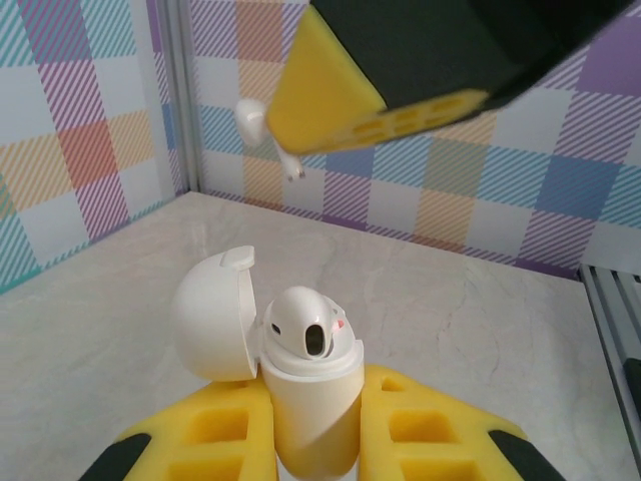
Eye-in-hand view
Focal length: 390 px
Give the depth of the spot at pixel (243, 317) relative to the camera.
Seen from the camera, the spot at pixel (243, 317) lies at a depth of 6.8 cm.
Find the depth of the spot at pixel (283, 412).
Looking through the camera, the spot at pixel (283, 412) is about 7.2 cm away.
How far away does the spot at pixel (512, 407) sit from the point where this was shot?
The distance from the camera to the spot at pixel (512, 407) is 38.1 cm.
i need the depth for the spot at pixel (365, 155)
The spot at pixel (365, 155) has a depth from the camera of 68.0 cm.
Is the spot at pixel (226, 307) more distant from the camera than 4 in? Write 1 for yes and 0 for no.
0
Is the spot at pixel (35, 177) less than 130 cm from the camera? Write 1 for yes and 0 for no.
1
